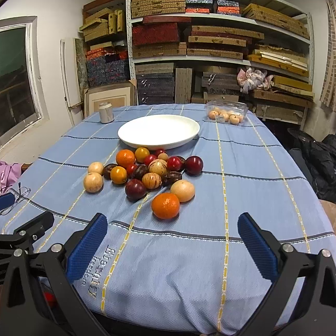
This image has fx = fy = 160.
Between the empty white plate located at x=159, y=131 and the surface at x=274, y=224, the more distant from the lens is the empty white plate located at x=159, y=131.
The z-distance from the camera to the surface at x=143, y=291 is 156 millimeters.
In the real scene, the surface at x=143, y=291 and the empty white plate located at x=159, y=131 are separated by 479 millimeters, point to point.
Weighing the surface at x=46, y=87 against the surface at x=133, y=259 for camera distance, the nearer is the surface at x=133, y=259.
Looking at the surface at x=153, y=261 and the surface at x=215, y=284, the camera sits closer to the surface at x=215, y=284.
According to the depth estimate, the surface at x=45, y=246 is 198 millimeters from the camera.
